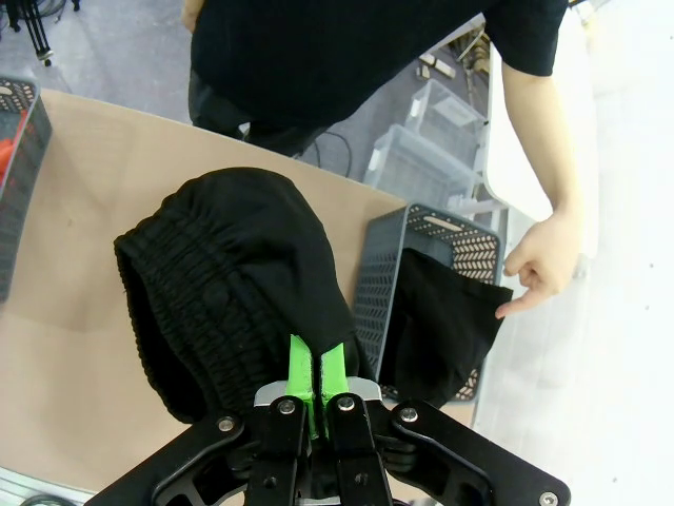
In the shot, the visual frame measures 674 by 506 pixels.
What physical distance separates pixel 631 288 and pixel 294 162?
1521 mm

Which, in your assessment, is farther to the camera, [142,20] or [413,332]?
[142,20]

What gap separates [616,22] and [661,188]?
1.101 m

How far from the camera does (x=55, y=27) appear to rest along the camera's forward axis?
108.5cm

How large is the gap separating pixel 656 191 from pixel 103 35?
247.5cm

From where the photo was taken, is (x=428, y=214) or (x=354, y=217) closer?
(x=428, y=214)

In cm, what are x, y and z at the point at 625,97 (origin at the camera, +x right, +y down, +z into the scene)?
(147.4, -83.2, 143.1)

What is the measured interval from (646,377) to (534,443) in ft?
2.061

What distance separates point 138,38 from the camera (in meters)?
1.265

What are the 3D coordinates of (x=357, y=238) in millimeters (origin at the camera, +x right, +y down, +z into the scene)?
(35, -37, 658)

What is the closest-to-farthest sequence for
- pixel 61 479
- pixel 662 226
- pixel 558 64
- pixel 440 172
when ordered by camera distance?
pixel 61 479, pixel 558 64, pixel 662 226, pixel 440 172

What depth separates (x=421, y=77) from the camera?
188.8cm

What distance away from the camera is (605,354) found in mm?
1336

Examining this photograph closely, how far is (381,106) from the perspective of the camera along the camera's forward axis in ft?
5.810

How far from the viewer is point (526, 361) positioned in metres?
1.711

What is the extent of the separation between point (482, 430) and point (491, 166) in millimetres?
1547

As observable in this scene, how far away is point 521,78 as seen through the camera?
1.398 ft

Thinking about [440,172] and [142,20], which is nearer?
[142,20]

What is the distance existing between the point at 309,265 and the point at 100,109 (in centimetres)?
53.2

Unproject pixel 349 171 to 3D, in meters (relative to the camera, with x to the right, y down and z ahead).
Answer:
(0.054, -0.395, 1.675)

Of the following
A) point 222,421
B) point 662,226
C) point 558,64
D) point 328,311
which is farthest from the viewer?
point 662,226

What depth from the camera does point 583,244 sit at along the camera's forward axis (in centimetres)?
103.2

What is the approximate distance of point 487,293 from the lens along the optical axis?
62.7 centimetres
